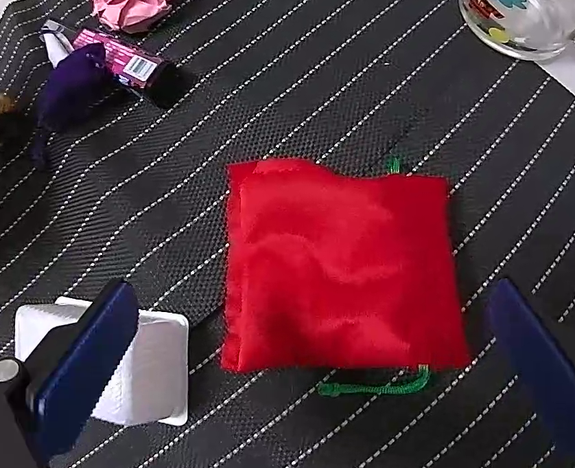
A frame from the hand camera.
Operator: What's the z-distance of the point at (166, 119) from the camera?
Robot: About 21.6 centimeters.
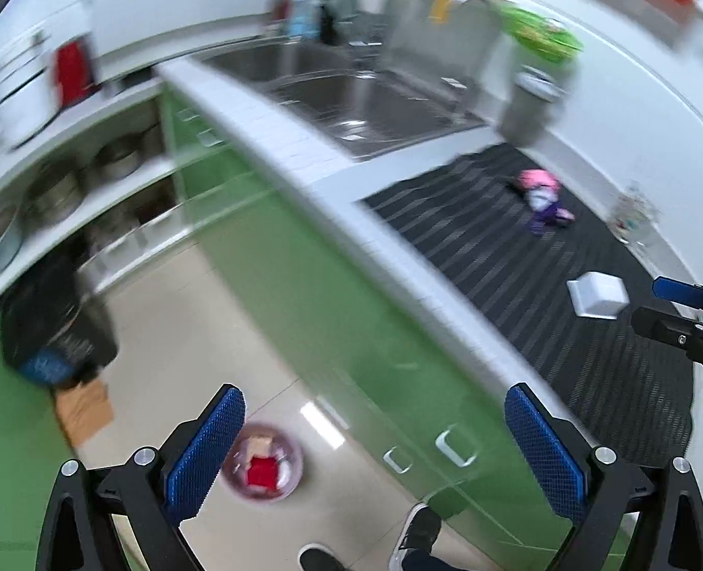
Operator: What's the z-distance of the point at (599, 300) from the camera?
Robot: About 29.0 centimeters.
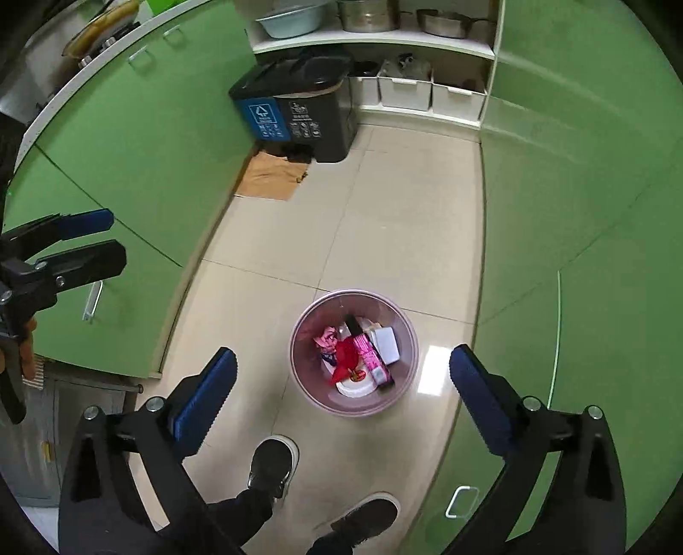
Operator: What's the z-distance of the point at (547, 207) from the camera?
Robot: About 30.6 centimeters.
